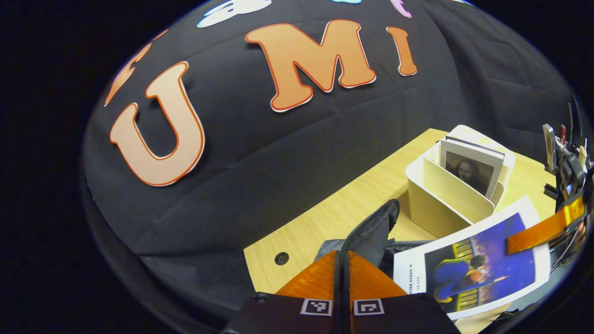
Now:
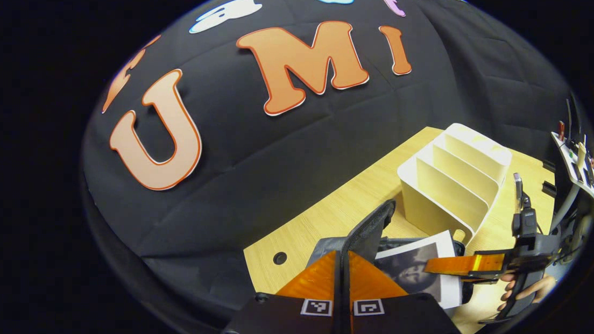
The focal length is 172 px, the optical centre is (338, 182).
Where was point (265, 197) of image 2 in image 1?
[268, 195]
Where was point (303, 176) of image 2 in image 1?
[307, 175]
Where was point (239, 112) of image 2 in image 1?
[245, 107]
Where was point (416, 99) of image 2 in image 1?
[421, 100]
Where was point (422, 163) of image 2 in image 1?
[429, 163]
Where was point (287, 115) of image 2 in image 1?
[294, 112]
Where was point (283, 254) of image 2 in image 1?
[285, 254]
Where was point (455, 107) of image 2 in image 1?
[458, 109]
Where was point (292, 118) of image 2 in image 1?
[299, 115]
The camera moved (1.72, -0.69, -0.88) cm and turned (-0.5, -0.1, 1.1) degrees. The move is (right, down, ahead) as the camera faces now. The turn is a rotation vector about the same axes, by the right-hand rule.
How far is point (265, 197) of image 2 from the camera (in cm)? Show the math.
Match in image 1: (268, 195)
Lens distortion: small
With the camera's turn undone = (268, 195) rotated by (0.5, 0.1, -1.1) degrees = (269, 195)
Parallax in x = 269 - 265 = 4 px, too small to triangulate
Depth by eye ≈ 52.9 cm
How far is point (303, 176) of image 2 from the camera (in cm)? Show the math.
Match in image 1: (307, 175)
Lens distortion: small
With the camera's turn undone = (307, 175) rotated by (0.5, 0.1, -1.1) degrees = (307, 174)
Parallax in x = 307 - 303 = 4 px, too small to triangulate
Depth by eye ≈ 58.3 cm
